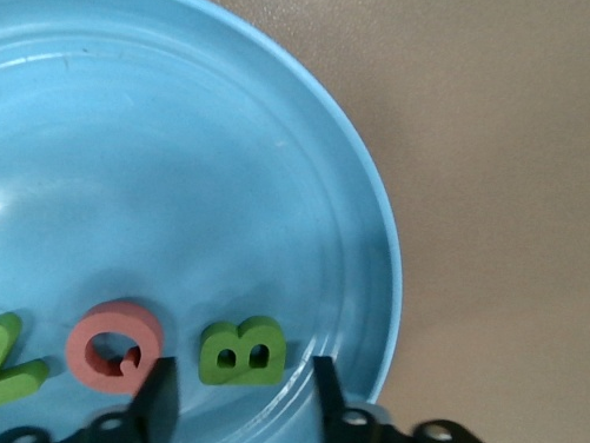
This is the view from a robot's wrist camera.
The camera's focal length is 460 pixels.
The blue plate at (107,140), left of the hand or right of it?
Left.
